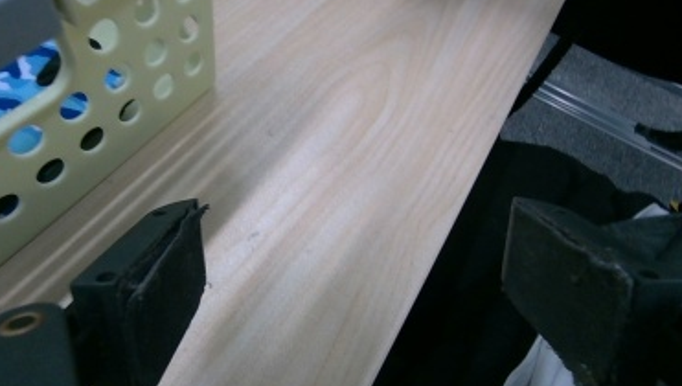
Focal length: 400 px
Taking depth into account, the spot at pixel [622, 138] and the spot at pixel [168, 353] are 53.9 inches apart.
Depth comparison of the spot at pixel [168, 353] and the spot at pixel [622, 138]: the farther is the spot at pixel [622, 138].
The estimated distance from the spot at pixel [173, 114] to the spot at pixel [585, 43] is 53.2 inches.
The spot at pixel [681, 76] is farther from the camera than the spot at pixel [561, 315] by 40.5 inches.
The depth of the spot at pixel [173, 114] is 6.0 inches.
